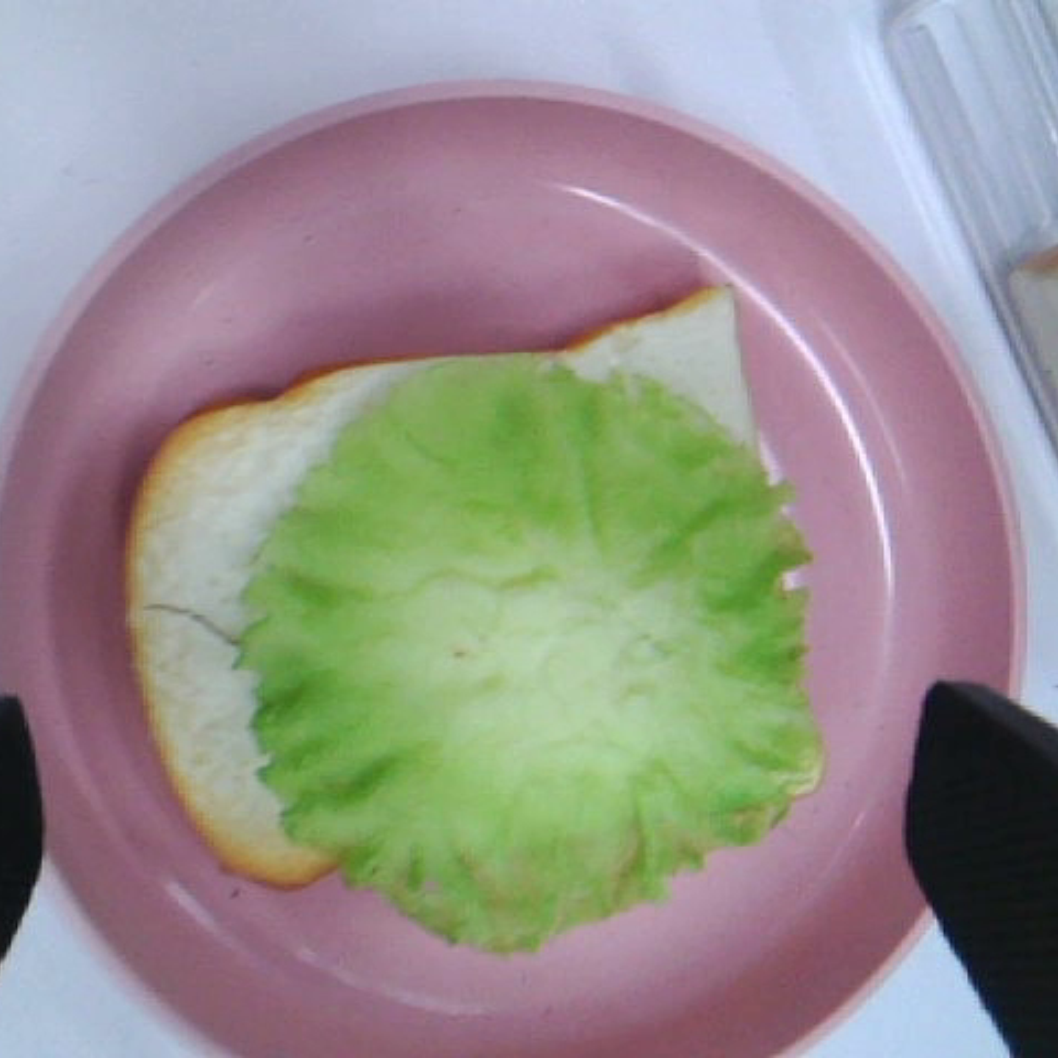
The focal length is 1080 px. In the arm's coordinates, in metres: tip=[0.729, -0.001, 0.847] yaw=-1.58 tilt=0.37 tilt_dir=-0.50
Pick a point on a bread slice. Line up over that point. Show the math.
Bread slice: at (221, 479)
Spot straight below the gripper: (381, 630)
Offset right in the picture ≈ -0.030 m
Offset up in the picture ≈ 0.028 m
Picture right, in the arm's axes = (cos(yaw), sin(yaw)) = (cos(-1.58), sin(-1.58)) = (-0.009, -1.000)
Picture up, in the arm's axes = (-sin(yaw), cos(yaw)) = (1.000, -0.009)
Move = offset right · picture right + offset up · picture up = -0.030 · (-0.009, -1.000) + 0.028 · (1.000, -0.009) = (0.028, 0.030) m
New position = tip + move = (0.729, -0.001) + (0.028, 0.030) = (0.757, 0.029) m
Distance to move = √(0.028² + 0.030²) = 0.041 m
Lined up already (within 0.02 m)? 0.041 ≥ 0.02, so no
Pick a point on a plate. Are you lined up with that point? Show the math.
Plate: at (446, 219)
Spot straight below the gripper: (381, 630)
Offset right in the picture ≈ 0.014 m
Offset up in the picture ≈ 0.082 m
Picture right, in the arm's axes = (cos(yaw), sin(yaw)) = (cos(-1.58), sin(-1.58)) = (-0.009, -1.000)
Picture up, in the arm's axes = (-sin(yaw), cos(yaw)) = (1.000, -0.009)
Move = offset right · picture right + offset up · picture up = 0.014 · (-0.009, -1.000) + 0.082 · (1.000, -0.009) = (0.082, -0.015) m
New position = tip + move = (0.729, -0.001) + (0.082, -0.015) = (0.811, -0.016) m
Distance to move = √(0.082² + (-0.015)²) = 0.083 m
Lined up (within 0.02 m)? 0.083 ≥ 0.02, so no
